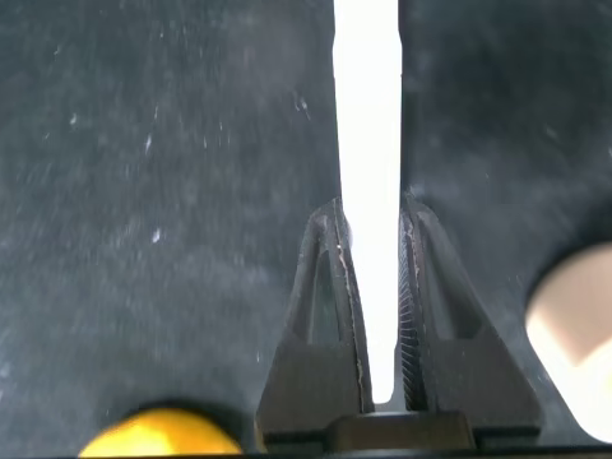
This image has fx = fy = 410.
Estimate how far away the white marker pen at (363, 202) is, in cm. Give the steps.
Actual size ≈ 1.4 cm
Edges: (342, 202), (398, 202)
Size in pixels = 398 − 342 = 56 px
Depth = focal length × actual size / size in pixels = 410 × 1.4 / 56 = 10.2 cm
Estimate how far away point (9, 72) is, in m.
0.10
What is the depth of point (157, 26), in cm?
9.8
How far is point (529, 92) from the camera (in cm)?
11.2
